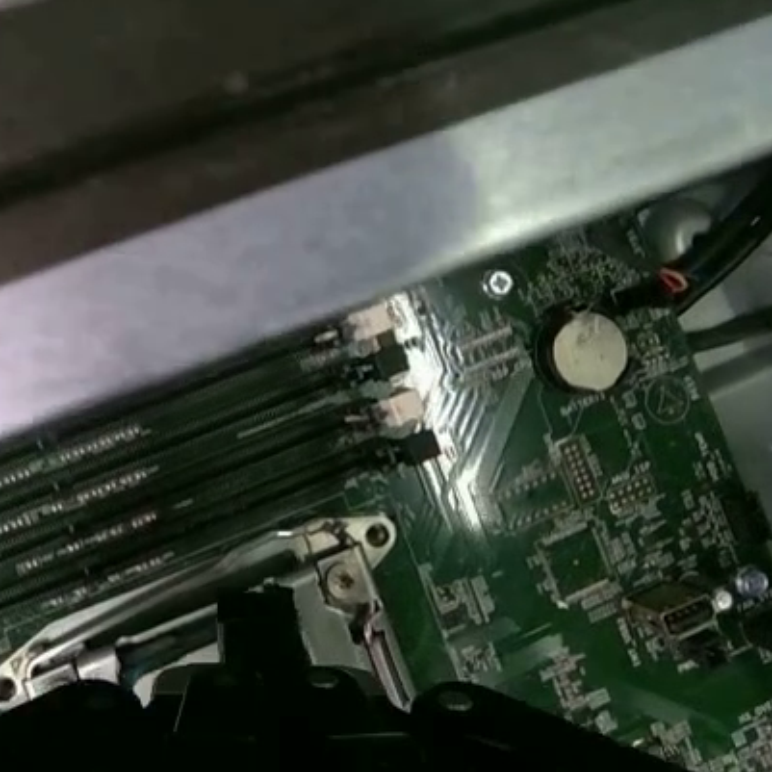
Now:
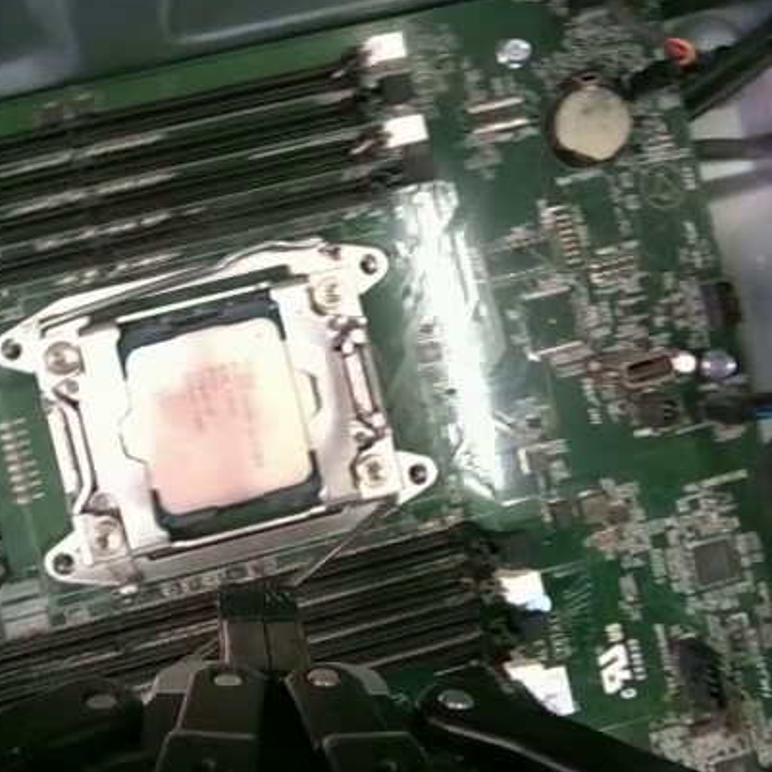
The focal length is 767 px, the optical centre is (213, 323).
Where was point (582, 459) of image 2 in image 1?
[627, 706]
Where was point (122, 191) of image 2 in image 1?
[103, 496]
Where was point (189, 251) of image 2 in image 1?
[184, 550]
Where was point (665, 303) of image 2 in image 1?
[687, 523]
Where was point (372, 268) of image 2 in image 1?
[381, 539]
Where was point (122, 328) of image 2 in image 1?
[122, 654]
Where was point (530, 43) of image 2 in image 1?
[513, 275]
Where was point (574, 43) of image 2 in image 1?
[558, 263]
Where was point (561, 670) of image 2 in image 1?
out of view
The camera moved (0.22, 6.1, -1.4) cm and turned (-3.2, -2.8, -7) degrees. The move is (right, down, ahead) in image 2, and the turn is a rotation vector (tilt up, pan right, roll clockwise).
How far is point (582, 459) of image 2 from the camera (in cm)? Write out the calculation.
In image 1: (627, 706)
Lens distortion: small
With the camera's turn undone = (627, 706) rotated by (3.2, 2.8, 7) degrees = (616, 712)
Parallax in y = 712 - 459 = 253 px
Pixels from centre = 712 - 323 = 389 px
Depth = (focal length * move down - pixels from centre * move ahead) / parallax = (767 * 6.1 - 389 * (-1.4)) / 253 = (4678.7 - (-544.6)) / 253 = 5223.3 / 253 = 20.6 cm
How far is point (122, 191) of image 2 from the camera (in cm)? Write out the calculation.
In image 1: (103, 496)
Lens distortion: small
With the camera's turn undone = (103, 496) rotated by (3.2, 2.8, 7) degrees = (125, 439)
Parallax in y = 439 - 191 = 248 px
Pixels from centre = 439 - 323 = 116 px
Depth = (focal length * move down - pixels from centre * move ahead) / parallax = (767 * 6.1 - 116 * (-1.4)) / 248 = (4678.7 - (-162.4)) / 248 = 4841.1 / 248 = 19.5 cm
